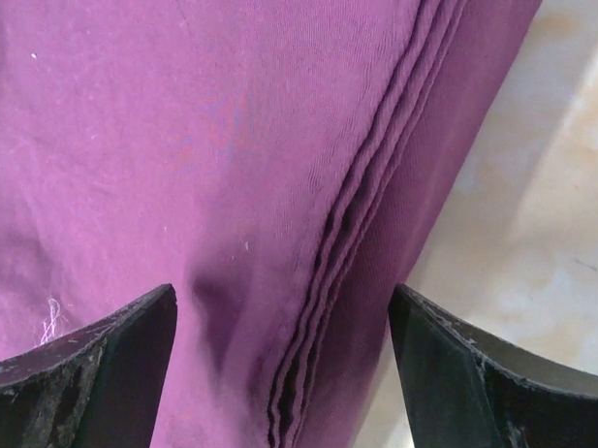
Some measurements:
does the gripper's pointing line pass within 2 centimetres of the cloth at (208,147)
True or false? False
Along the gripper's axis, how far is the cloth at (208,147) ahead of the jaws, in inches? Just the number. 2.1
